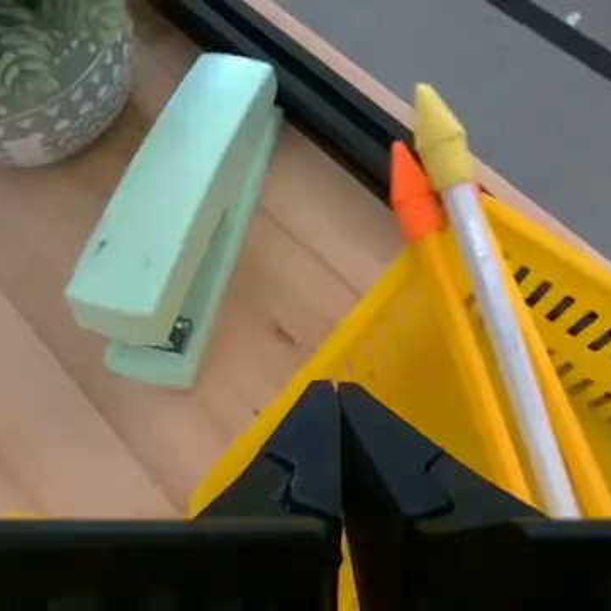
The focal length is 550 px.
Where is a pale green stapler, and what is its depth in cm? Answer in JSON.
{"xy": [162, 252], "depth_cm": 15.6}
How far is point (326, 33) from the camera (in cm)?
132.8
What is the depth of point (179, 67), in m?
0.245
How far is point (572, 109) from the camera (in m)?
1.201
